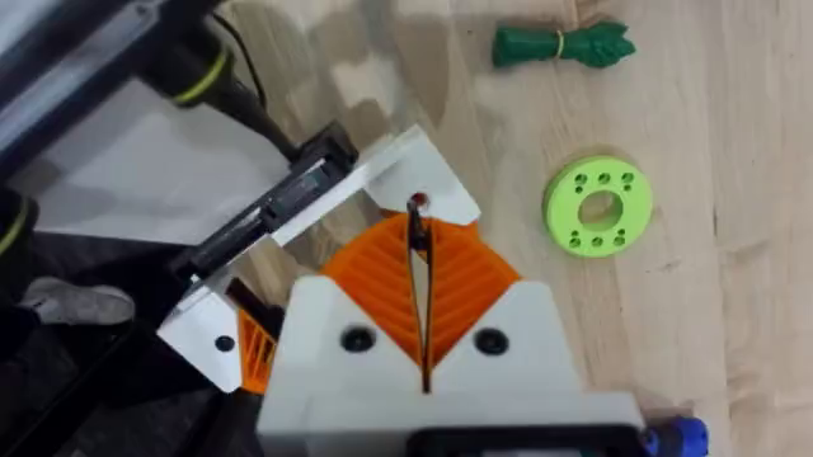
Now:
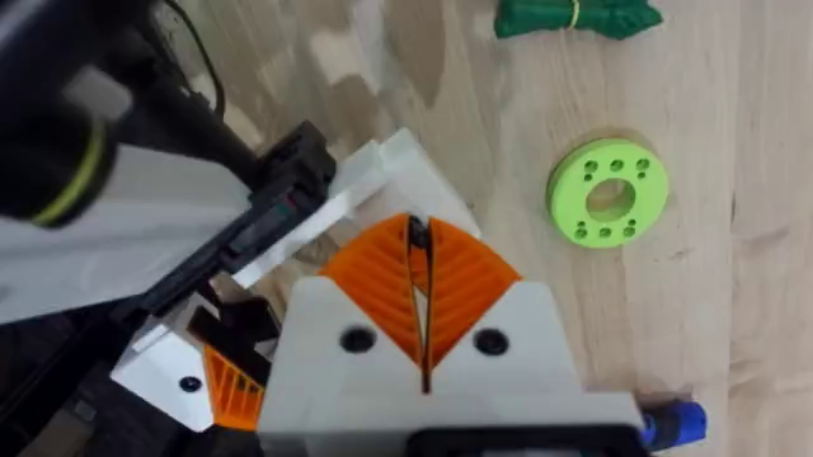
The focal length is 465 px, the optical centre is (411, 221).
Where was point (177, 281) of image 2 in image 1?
[225, 239]
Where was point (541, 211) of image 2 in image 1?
[538, 223]
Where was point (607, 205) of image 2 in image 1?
[598, 216]
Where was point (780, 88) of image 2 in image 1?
[746, 111]
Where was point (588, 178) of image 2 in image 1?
[579, 190]
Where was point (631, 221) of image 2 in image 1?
[621, 231]
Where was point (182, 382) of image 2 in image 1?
[218, 341]
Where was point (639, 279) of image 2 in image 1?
[633, 290]
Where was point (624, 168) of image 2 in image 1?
[611, 181]
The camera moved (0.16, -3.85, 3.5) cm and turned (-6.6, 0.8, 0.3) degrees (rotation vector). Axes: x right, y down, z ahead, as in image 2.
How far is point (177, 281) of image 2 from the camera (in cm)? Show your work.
Same point in image 1: (225, 239)
Lens distortion: small
With the camera's turn undone = (225, 239) rotated by (6.6, -0.8, -0.3) degrees = (217, 186)
Shift in y = 186 - 281 = -95 px
Pixels from centre = 186 - 221 = -35 px
Depth = (focal length × move down - pixels from centre × move ahead) / shift = (465 × (-3.85) - (-35) × 3.5) / (-95) = (-1790.25 - (-122.5)) / (-95) = -1667.75 / (-95) = 17.6 cm
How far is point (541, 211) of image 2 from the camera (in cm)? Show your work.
Same point in image 1: (538, 223)
Lens distortion: small
With the camera's turn undone = (538, 223) rotated by (6.6, -0.8, -0.3) degrees = (532, 169)
Shift in y = 169 - 211 = -42 px
Pixels from centre = 169 - 221 = -52 px
Depth = (focal length × move down - pixels from centre × move ahead) / shift = (465 × (-3.85) - (-52) × 3.5) / (-42) = (-1790.25 - (-182)) / (-42) = -1608.25 / (-42) = 38.3 cm
